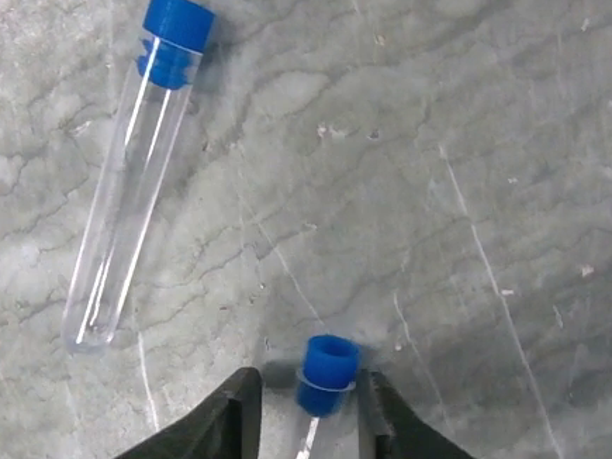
Moving the blue-capped tube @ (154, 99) over to the blue cap @ (332, 352) requires a horizontal shift in the frame to the right.
Vertical direction in the photo, the blue cap @ (332, 352) to the blue-capped tube: up.
